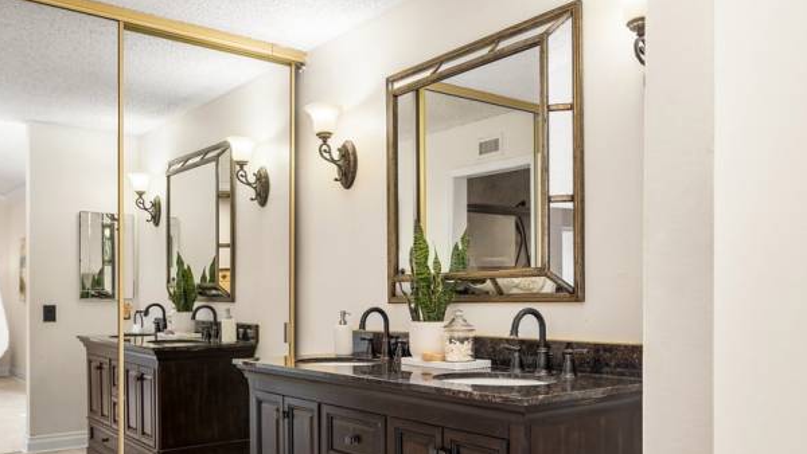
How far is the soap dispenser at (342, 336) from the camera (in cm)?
336.1
